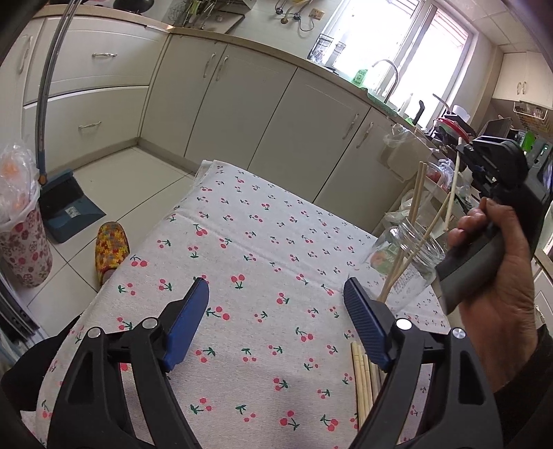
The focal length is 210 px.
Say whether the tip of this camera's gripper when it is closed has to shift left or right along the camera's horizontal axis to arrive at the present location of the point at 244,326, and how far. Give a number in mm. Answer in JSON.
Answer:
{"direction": "left", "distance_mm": 24}

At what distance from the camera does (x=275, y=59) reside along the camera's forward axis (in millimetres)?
751

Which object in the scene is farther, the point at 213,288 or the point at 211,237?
the point at 211,237

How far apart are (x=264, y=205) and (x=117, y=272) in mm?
230

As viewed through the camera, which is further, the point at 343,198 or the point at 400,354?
the point at 343,198

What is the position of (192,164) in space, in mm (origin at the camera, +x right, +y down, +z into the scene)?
(-463, -336, 1102)

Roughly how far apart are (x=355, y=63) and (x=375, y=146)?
0.868 m

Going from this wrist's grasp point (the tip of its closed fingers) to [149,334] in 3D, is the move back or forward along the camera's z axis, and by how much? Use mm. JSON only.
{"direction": "back", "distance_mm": 69}

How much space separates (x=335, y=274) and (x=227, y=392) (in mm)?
206

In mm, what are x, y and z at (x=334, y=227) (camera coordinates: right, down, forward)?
(108, 4, 380)

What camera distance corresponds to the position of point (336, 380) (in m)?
0.145

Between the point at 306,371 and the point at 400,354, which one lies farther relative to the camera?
the point at 306,371

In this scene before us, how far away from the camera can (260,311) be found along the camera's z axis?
0.582 ft

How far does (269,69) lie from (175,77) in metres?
0.519

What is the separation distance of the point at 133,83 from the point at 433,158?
1.552 meters

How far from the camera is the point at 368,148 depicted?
0.874 meters

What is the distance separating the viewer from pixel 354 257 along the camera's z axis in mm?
333

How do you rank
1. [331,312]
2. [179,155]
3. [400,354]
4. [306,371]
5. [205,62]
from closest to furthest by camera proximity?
[400,354], [306,371], [331,312], [205,62], [179,155]

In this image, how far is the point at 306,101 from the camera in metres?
0.834

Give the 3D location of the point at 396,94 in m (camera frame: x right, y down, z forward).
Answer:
(0.905, -0.976, 1.178)

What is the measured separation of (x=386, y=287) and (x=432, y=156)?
935 millimetres

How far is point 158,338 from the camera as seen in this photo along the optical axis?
2.55 inches

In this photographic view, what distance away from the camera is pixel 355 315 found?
9.8cm

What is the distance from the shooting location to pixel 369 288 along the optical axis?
216 millimetres

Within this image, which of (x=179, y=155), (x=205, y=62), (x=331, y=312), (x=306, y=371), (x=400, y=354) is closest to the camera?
(x=400, y=354)

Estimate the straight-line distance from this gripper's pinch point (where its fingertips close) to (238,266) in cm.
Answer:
8.4

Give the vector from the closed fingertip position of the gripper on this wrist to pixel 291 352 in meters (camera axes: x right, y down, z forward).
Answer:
(0.014, 0.072, 0.026)
